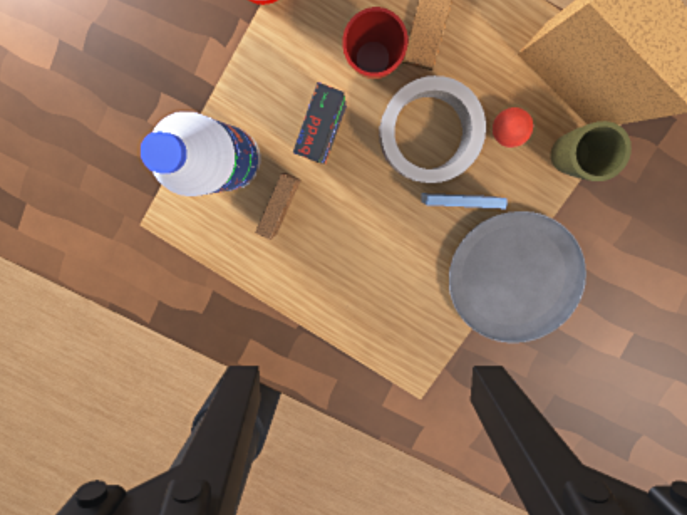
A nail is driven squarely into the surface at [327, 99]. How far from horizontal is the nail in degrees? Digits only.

90

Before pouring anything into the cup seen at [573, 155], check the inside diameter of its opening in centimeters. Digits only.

4.5

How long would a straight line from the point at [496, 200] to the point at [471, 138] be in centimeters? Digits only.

6.7

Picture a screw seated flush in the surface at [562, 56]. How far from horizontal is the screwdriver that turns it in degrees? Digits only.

0

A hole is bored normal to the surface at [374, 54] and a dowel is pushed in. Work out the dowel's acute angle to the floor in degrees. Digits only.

89

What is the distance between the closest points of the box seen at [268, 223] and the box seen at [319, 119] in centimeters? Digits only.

2.5

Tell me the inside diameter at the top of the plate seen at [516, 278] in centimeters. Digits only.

14.4

